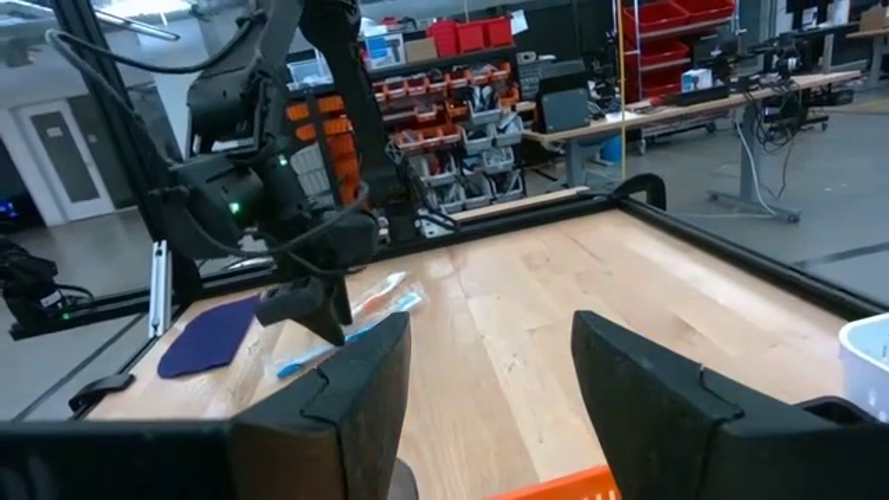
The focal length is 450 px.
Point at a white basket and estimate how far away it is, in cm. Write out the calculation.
Location: (866, 332)
Edge pixels: (863, 320), (863, 409)
Apparent size = 409 - 320 = 89 px
Physical size ≈ 4.7 cm
Distance from the camera = focal length · physical size / apparent size = 450 · 4.7 / 89 = 23.8 cm
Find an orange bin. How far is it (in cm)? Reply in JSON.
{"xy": [597, 479], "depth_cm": 22.0}
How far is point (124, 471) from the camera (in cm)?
3.5
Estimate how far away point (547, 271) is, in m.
0.581
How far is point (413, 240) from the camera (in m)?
0.748
